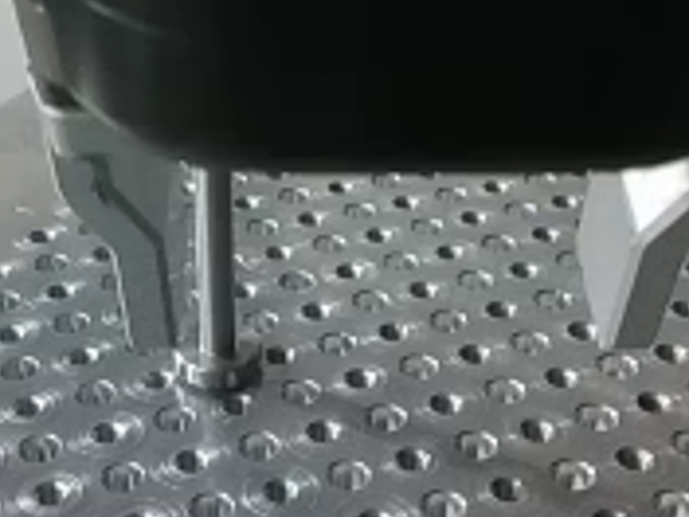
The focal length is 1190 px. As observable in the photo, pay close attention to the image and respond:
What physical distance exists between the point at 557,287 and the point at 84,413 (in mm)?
120

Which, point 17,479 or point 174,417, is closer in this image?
point 17,479

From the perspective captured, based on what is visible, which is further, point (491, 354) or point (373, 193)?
point (373, 193)

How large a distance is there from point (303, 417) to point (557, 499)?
5.5cm

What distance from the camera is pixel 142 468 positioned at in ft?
0.778

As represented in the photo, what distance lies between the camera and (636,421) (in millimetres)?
254

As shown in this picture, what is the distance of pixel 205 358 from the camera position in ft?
0.853

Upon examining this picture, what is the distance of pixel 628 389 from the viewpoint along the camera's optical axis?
26.3 centimetres

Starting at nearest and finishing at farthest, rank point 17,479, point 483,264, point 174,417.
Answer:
1. point 17,479
2. point 174,417
3. point 483,264

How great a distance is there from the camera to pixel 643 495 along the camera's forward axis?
0.235 m

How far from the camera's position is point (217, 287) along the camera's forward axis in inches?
9.87

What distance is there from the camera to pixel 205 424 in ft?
0.816

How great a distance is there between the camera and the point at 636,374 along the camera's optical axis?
0.267 m

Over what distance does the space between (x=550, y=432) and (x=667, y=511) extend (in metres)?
0.029

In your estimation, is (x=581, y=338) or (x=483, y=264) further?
(x=483, y=264)

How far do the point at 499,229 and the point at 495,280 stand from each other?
26 millimetres

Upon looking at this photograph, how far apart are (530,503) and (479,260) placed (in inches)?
3.50

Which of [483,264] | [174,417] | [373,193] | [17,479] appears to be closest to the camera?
[17,479]

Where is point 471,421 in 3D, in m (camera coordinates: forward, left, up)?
(0.253, -0.027, -0.034)

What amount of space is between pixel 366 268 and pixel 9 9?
1.316m

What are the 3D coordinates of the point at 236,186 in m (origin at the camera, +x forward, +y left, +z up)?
(0.339, 0.031, 0.021)

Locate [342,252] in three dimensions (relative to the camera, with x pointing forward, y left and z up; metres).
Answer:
(0.310, 0.001, 0.002)

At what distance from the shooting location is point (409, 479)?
23.6 centimetres
